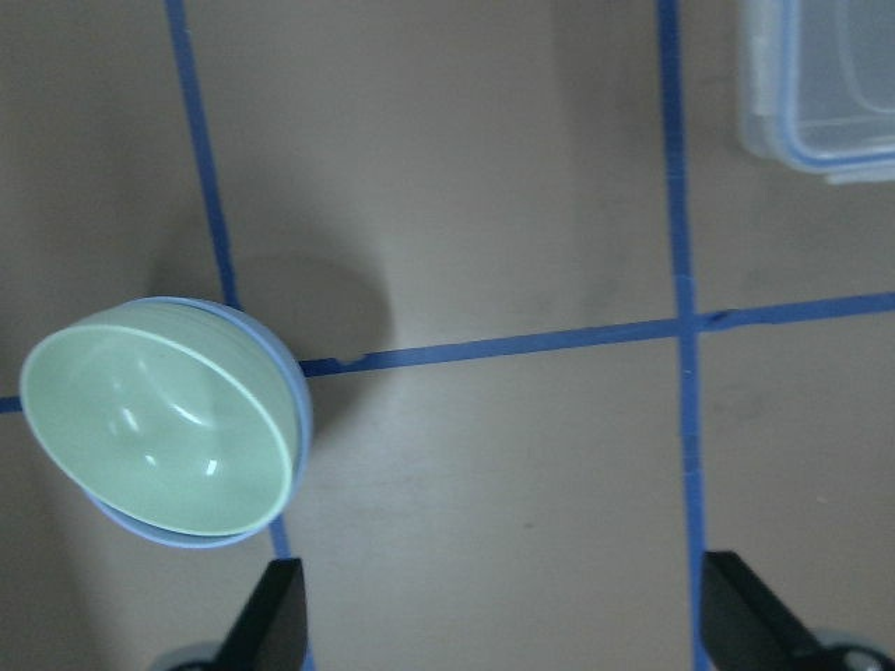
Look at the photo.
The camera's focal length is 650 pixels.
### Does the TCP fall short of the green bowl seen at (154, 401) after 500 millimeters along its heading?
No.

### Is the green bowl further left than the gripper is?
Yes.

